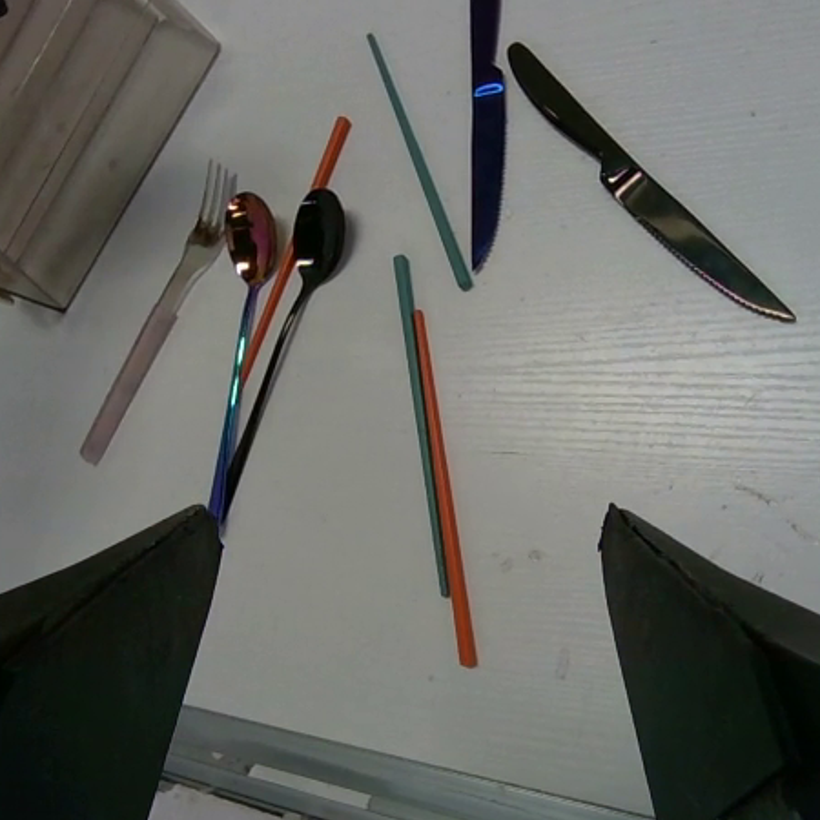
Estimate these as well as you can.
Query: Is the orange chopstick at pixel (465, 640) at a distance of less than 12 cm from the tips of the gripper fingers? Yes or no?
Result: No
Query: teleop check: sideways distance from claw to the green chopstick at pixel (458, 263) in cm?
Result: 1.5 cm to the right
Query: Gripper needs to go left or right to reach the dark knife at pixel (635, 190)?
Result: Right
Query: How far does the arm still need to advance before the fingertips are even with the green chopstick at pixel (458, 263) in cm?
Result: ~23.4 cm
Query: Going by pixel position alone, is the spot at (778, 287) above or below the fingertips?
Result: Above
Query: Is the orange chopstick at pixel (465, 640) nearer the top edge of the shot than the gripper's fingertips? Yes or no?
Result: No
